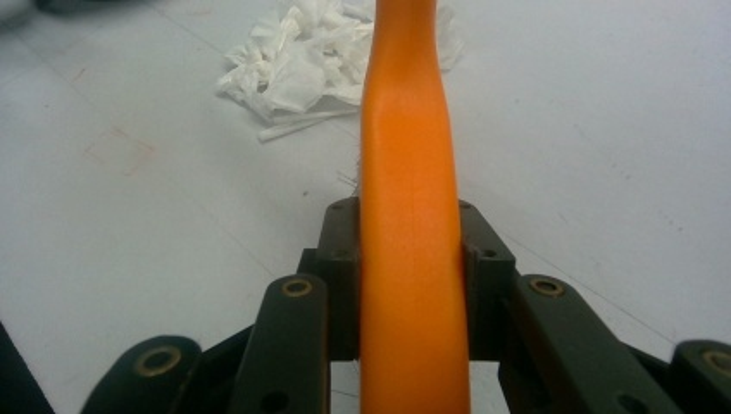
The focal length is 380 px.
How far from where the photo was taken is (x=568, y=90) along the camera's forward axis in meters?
0.232

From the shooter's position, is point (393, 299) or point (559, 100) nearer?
point (393, 299)

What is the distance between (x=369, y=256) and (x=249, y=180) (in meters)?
0.154

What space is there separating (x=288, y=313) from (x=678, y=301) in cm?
18.8

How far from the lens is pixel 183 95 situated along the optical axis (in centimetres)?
25.7

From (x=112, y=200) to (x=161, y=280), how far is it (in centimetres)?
6.6

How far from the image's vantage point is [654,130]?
0.213 meters

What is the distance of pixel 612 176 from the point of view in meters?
0.200

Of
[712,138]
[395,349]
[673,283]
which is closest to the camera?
[395,349]

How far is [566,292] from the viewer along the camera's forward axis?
0.229ft

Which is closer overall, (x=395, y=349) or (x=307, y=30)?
(x=395, y=349)

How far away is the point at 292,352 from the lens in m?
0.055

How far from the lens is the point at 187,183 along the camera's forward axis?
0.221 metres

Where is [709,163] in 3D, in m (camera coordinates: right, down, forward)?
(0.186, -0.024, 0.200)

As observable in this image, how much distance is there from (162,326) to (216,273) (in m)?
0.034

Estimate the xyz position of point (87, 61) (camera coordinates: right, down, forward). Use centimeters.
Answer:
(-21.2, -11.3, 28.5)

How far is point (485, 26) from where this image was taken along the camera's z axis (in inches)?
10.52

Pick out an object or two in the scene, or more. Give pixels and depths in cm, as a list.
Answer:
- scraps (300, 59): 22.4 cm
